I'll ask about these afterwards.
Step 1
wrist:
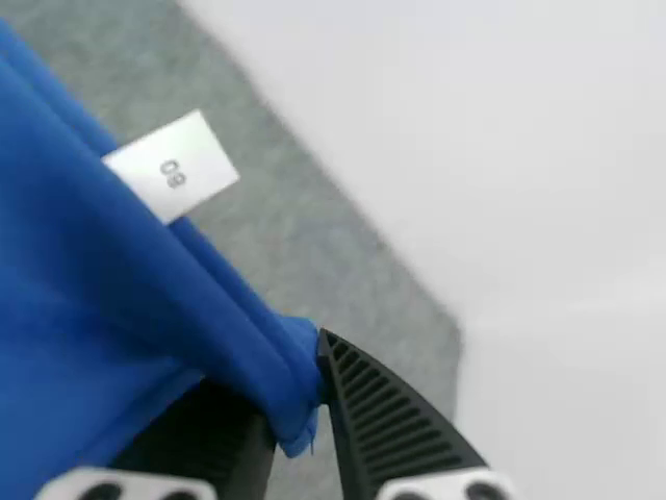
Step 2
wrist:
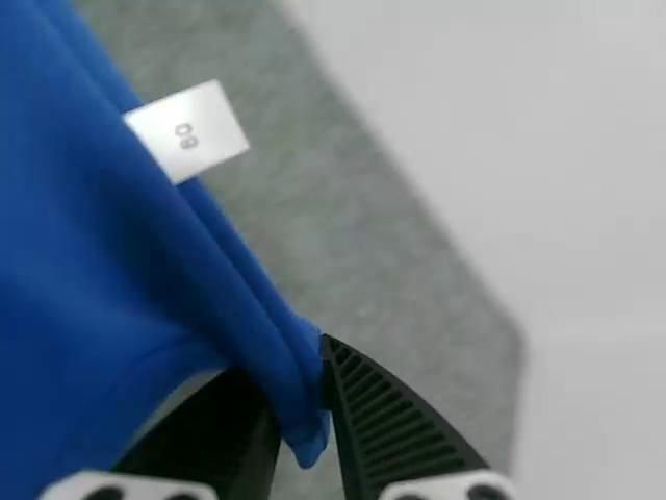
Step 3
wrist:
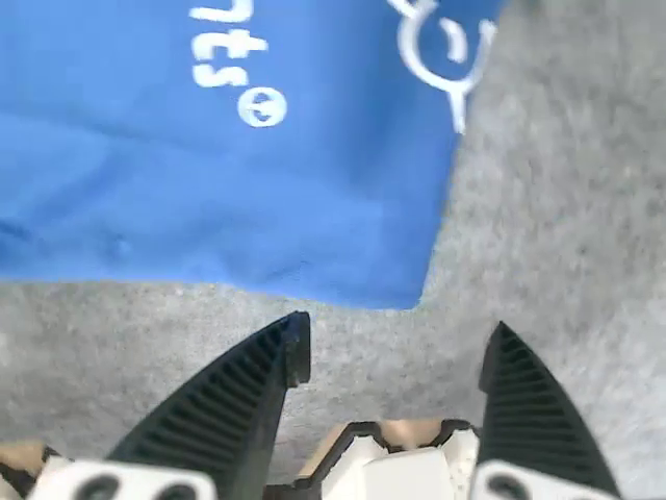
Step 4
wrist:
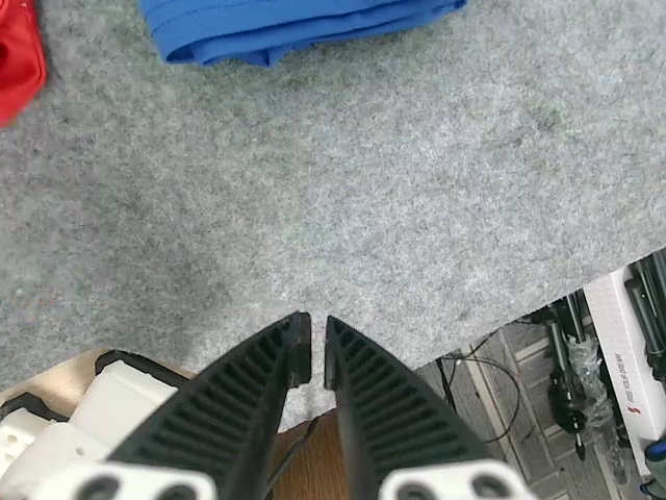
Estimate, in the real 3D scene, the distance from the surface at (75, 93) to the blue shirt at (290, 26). 10.3 cm
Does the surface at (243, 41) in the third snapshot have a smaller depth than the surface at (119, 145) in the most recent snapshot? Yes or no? Yes
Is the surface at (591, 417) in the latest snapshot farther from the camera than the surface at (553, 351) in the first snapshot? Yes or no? Yes
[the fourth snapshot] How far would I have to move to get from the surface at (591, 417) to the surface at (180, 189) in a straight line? 117.6 cm
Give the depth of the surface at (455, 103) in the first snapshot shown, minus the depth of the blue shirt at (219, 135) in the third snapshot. 23.7 cm
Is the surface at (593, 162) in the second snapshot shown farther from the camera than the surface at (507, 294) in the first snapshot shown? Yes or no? No
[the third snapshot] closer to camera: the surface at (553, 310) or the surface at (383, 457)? The surface at (553, 310)
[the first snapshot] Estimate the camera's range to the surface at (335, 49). 41.9 cm
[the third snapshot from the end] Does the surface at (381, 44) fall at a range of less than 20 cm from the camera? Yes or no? No
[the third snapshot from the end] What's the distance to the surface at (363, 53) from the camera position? 39.9 cm
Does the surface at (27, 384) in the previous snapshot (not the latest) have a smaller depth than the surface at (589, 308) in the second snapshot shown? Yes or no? Yes
